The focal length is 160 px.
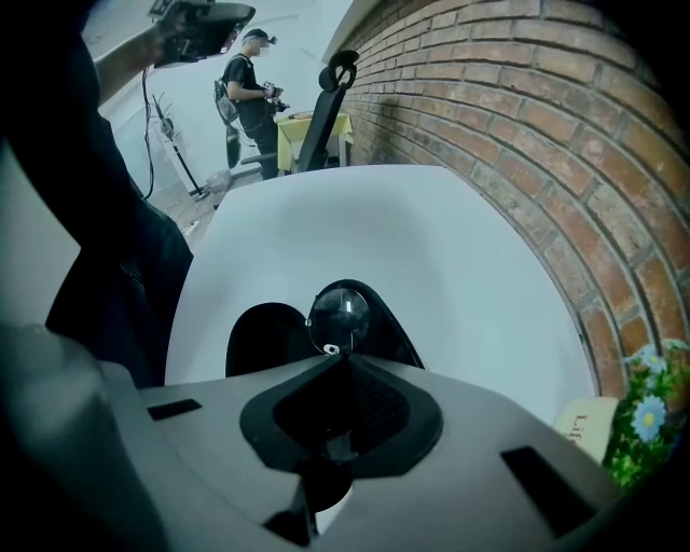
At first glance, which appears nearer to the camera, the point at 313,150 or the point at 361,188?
the point at 361,188

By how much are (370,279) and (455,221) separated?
7.70 inches

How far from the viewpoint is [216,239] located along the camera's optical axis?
0.751 ft

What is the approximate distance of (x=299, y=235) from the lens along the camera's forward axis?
0.736 ft

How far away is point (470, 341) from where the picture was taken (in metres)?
0.140

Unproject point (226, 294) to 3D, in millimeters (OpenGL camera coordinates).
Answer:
(-149, -24, -175)

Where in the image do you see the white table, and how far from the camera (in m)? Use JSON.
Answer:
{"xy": [356, 232], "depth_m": 0.225}

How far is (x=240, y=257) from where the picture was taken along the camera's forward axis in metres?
0.206

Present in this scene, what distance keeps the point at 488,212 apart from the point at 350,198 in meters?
0.290

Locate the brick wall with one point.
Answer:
[518,130]

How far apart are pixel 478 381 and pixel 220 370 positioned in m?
0.261

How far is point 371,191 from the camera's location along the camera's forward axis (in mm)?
287

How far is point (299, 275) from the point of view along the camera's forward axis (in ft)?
0.617

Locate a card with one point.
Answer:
(582, 432)

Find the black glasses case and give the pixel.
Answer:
(260, 337)

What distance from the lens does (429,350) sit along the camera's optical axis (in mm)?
139

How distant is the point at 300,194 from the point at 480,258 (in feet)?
1.065

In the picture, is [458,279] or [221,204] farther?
[221,204]

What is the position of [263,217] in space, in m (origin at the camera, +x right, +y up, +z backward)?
(-0.142, 0.100, -0.252)

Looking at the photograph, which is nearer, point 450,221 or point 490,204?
point 450,221

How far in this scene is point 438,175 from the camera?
13.56 inches
